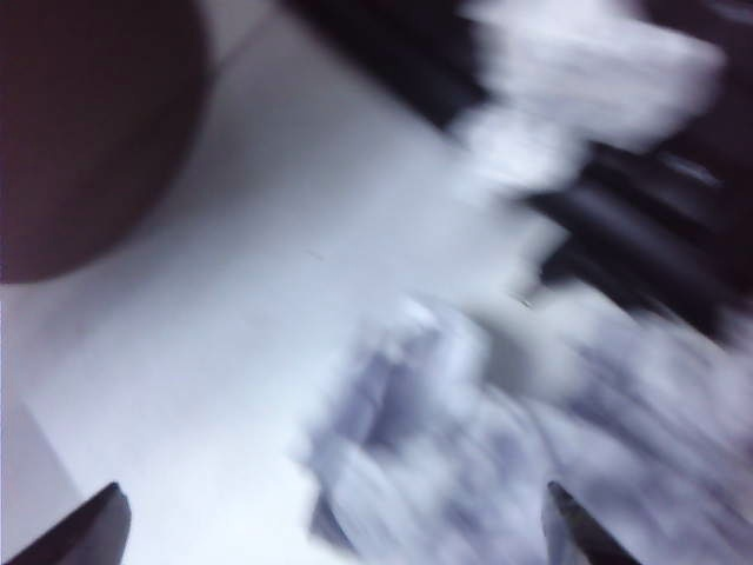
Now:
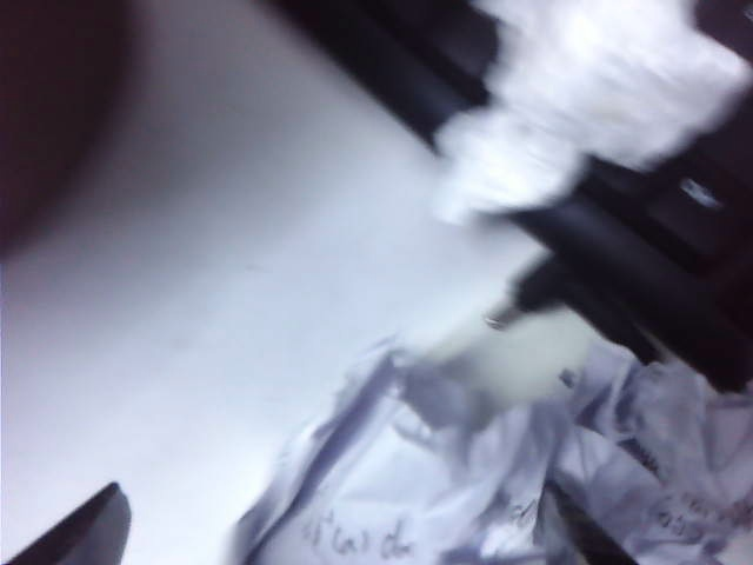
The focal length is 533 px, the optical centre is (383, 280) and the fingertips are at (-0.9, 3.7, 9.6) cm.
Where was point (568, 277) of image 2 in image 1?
[582, 253]
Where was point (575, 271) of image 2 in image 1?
[588, 248]
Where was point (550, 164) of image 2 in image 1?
[554, 149]
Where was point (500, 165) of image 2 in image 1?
[512, 154]
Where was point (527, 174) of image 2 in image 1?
[537, 161]
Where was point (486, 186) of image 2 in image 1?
[501, 172]
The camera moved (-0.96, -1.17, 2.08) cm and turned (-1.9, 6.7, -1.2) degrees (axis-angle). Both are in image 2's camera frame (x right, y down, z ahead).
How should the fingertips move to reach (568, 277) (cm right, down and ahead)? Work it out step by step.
In image 1: (582, 253)
Lens distortion: small
Without the rotation = (582, 253) rotated by (1.9, -6.7, 1.2) degrees = (515, 240)
Shift in x = 515 - 568 = -53 px
Pixels from centre = 515 - 383 = 132 px
Depth = (focal length · move right - pixels from centre · move ahead) / shift = (533 · (-0.96) - 132 · 2.08) / (-53) = (-511.68 - 274.56) / (-53) = -786.24 / (-53) = 14.8 cm
Right of the camera = (x - centre x) · depth / focal length = (568 - 383) · 14.8 / 533 = 5.1 cm
Down from the camera = (y - centre y) · depth / focal length = (277 - 280) · 14.8 / 533 = -0.1 cm
Offset = (right, down, depth) - fingertips = (5.1, -0.1, 14.8) - (-0.9, 3.7, 9.6) = (6.0, -3.8, 5.2) cm
Between the fingers? no
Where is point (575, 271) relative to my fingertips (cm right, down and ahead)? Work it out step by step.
In image 1: (588, 248)
Lens distortion: small
Without the rotation = (588, 248) rotated by (1.9, -6.7, 1.2) degrees = (520, 235)
Shift in x = 520 - 575 = -55 px
Pixels from centre = 520 - 383 = 137 px
Depth = (focal length · move right - pixels from centre · move ahead) / shift = (533 · (-0.96) - 137 · 2.08) / (-55) = (-511.68 - 284.96) / (-55) = -796.64 / (-55) = 14.5 cm
Right of the camera = (x - centre x) · depth / focal length = (575 - 383) · 14.5 / 533 = 5.2 cm
Down from the camera = (y - centre y) · depth / focal length = (271 - 280) · 14.5 / 533 = -0.2 cm
Offset = (right, down, depth) - fingertips = (5.2, -0.2, 14.5) - (-0.9, 3.7, 9.6) = (6.1, -3.9, 4.9) cm
Between the fingers? no
